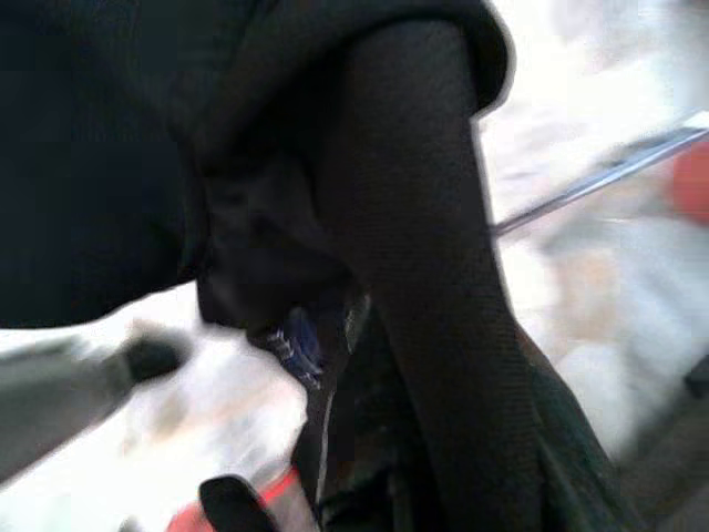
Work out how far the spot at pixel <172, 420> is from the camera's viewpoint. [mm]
~713 millimetres
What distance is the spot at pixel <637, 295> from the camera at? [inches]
~35.9 inches
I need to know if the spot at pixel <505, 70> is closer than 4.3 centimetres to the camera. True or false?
false
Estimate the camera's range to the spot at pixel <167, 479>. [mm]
~706 millimetres
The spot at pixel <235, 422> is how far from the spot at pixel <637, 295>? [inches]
~32.1 inches
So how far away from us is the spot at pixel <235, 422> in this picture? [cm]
~72.8 centimetres
